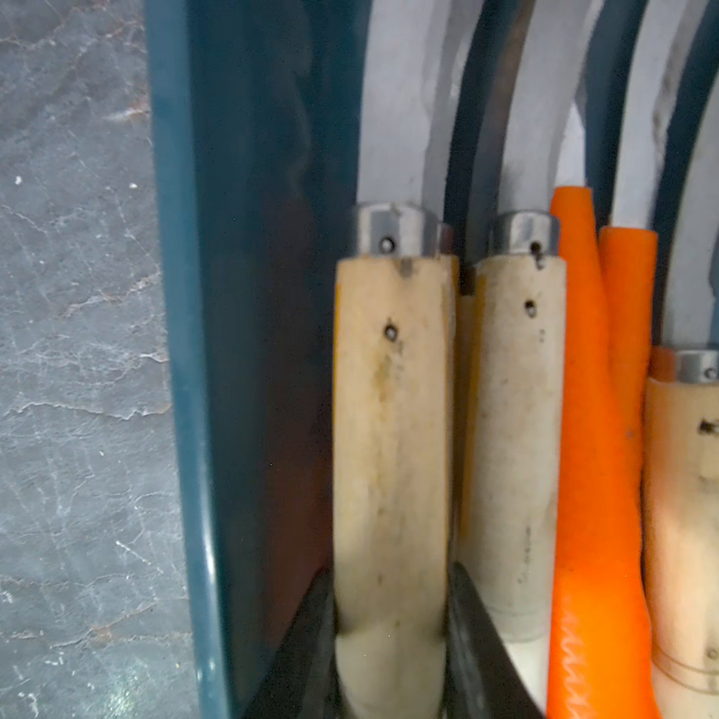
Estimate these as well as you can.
Does the orange handle at x=601, y=627 miss out on being the less distant of it and the pale wood handle at x=393, y=295 from the lens? yes
Should the operator aim the camera further left or right to frame the orange handle at x=601, y=627 in the middle? right
If this photo were converted to a disparity image with closer points shown lighter, which would be darker, the orange handle at x=601, y=627 or the pale wood handle at x=393, y=295? the orange handle
Project the centers of the pale wood handle at x=393, y=295 and the orange handle at x=601, y=627 onto the image's horizontal axis. Which end of the resulting interval, left or right, comes from the orange handle at x=601, y=627? right
If you slide a card upward over the picture from the bottom, which of the pale wood handle at x=393, y=295 or the orange handle at x=601, y=627 disappears sooner? the orange handle
